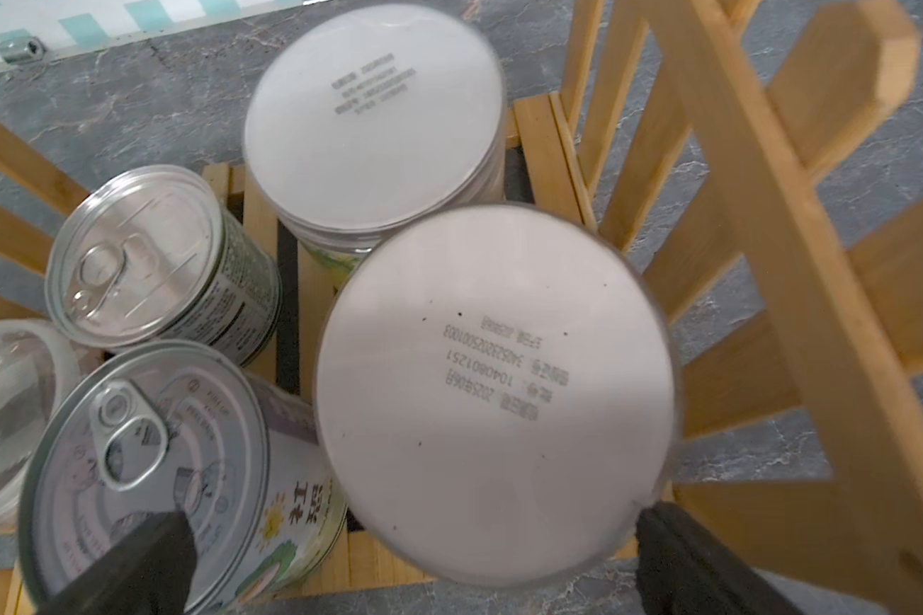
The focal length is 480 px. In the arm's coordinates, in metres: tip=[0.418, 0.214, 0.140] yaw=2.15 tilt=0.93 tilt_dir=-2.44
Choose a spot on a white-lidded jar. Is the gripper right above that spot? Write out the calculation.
White-lidded jar: pixel (500, 410)
Where the gripper would land: (420, 547)
Offset right in the picture ~ 0.019 m
Offset up in the picture ~ 0.027 m
Picture right, in the arm's axes = (cos(yaw), sin(yaw)) = (cos(2.15), sin(2.15)) = (-0.547, 0.837)
Picture up, in the arm's axes = (-sin(yaw), cos(yaw)) = (-0.837, -0.547)
Move = offset right * picture right + offset up * picture up = 0.019 * (-0.547, 0.837) + 0.027 * (-0.837, -0.547) = (-0.033, 0.001) m
Goal = tip + move = (0.418, 0.214) + (-0.033, 0.001) = (0.385, 0.215) m
Distance to move = sqrt((-0.033)**2 + 0.001**2) = 0.033 m
Lined up (within 0.02 m)? 0.033 >= 0.02, so no
